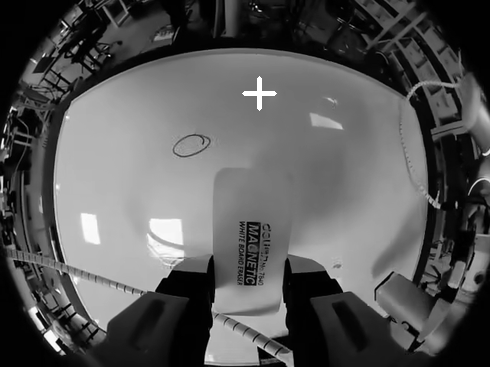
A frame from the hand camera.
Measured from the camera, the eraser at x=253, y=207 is 3in away.
